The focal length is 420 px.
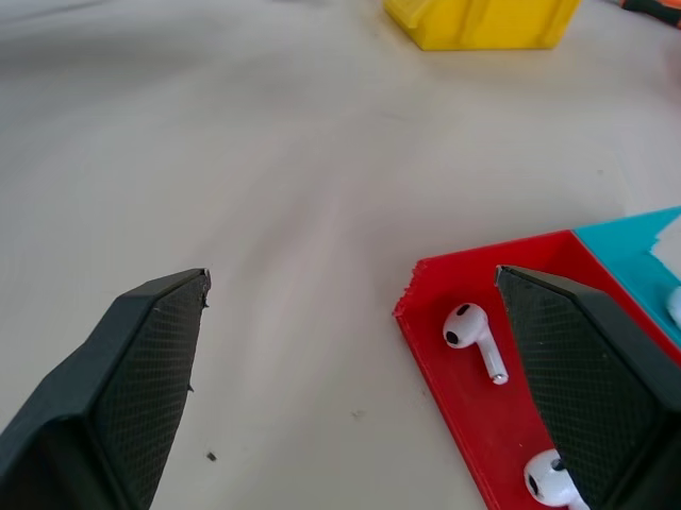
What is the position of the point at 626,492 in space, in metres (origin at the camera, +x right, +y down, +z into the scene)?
(0.044, 0.035, 0.062)

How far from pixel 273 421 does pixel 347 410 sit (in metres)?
0.028

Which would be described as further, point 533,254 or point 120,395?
point 533,254

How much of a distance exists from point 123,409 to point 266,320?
0.393 ft

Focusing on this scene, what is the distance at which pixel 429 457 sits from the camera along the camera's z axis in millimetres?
152

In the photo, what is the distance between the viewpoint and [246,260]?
0.663 ft

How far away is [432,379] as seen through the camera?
0.552 ft

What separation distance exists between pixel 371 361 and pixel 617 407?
0.117 meters

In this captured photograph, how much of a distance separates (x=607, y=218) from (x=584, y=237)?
82 millimetres

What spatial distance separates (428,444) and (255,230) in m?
0.127

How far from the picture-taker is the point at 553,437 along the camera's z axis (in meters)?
0.079

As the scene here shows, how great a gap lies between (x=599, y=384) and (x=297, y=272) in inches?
5.82

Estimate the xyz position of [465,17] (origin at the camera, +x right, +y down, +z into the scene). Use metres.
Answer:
(0.112, -0.204, 0.355)

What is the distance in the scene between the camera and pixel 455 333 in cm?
17.6

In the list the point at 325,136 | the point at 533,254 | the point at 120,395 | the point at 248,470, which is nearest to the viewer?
the point at 120,395

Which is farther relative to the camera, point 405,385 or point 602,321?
point 405,385

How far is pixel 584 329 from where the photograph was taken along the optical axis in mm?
70

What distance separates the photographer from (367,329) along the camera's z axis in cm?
18.4

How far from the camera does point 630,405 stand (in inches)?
2.37

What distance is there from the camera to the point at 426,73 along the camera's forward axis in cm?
35.4

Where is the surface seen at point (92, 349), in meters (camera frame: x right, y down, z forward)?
(-0.037, 0.014, 0.064)

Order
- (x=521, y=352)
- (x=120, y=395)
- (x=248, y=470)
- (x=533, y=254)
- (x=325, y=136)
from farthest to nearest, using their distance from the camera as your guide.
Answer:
(x=325, y=136) > (x=533, y=254) > (x=248, y=470) > (x=521, y=352) > (x=120, y=395)
